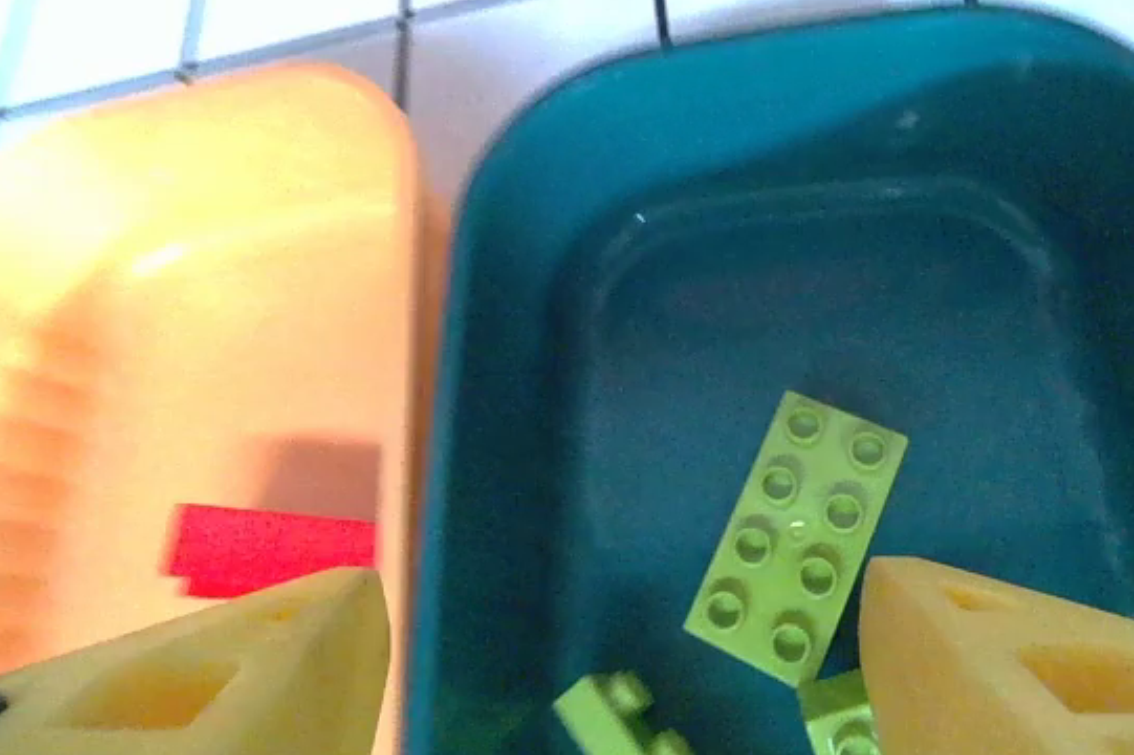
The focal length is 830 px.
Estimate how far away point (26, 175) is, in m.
0.25
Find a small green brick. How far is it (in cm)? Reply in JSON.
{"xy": [791, 554], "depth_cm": 19.5}
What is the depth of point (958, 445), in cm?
21.2
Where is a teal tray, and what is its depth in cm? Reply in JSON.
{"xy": [958, 225], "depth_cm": 23.2}
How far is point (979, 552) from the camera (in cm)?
20.2
